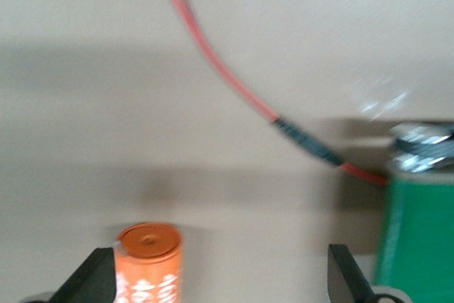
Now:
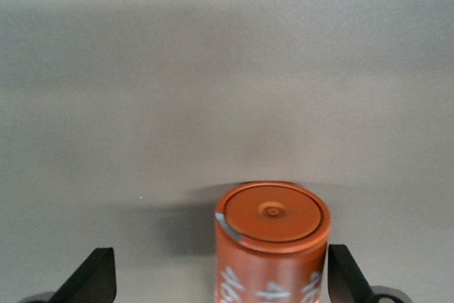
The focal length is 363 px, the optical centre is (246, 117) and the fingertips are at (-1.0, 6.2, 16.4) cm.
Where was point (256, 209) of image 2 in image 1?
[139, 239]
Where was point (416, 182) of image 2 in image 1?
[246, 227]
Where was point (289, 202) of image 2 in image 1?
[161, 235]
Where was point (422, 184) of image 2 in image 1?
[250, 228]
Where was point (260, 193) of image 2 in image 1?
[146, 230]
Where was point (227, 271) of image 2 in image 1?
[120, 273]
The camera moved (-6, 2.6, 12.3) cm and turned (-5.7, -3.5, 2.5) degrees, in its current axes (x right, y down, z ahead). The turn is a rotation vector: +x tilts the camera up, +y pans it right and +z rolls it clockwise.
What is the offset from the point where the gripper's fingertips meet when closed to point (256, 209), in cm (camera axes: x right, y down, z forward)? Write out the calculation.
In image 1: (139, 239)
Lens distortion: small
Without the rotation = (139, 239) rotated by (5.7, 3.5, -2.5) degrees = (170, 202)
Disparity in x = 170 - 256 = -86 px
Pixels from centre = 170 - 246 = -76 px
Depth = (focal length · move right - pixels from centre · move ahead) / disparity = (363 · (-6) - (-76) · 12.3) / (-86) = (-2178 - (-934.8)) / (-86) = -1243.2 / (-86) = 14.5 cm
Right of the camera = (x - centre x) · depth / focal length = (256 - 246) · 14.5 / 363 = 0.4 cm
Down from the camera = (y - centre y) · depth / focal length = (209 - 117) · 14.5 / 363 = 3.7 cm
From the fingertips = (right, down, depth) - fingertips = (0.4, 3.7, 14.5) - (-1.0, 6.2, 16.4) = (1.4, -2.5, -1.9) cm
Would closing now pinch that exact spot? no
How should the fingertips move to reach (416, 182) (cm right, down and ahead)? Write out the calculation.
In image 1: (246, 227)
Lens distortion: small
Without the rotation = (246, 227) rotated by (5.7, 3.5, -2.5) degrees = (272, 188)
Disparity in x = 272 - 416 = -144 px
Pixels from centre = 272 - 246 = 26 px
Depth = (focal length · move right - pixels from centre · move ahead) / disparity = (363 · (-6) - 26 · 12.3) / (-144) = (-2178 - 319.8) / (-144) = -2497.8 / (-144) = 17.3 cm
Right of the camera = (x - centre x) · depth / focal length = (416 - 246) · 17.3 / 363 = 8.1 cm
Down from the camera = (y - centre y) · depth / focal length = (182 - 117) · 17.3 / 363 = 3.1 cm
From the fingertips = (right, down, depth) - fingertips = (8.1, 3.1, 17.3) - (-1.0, 6.2, 16.4) = (9.1, -3.1, 0.9) cm
Would closing now pinch that exact spot? no
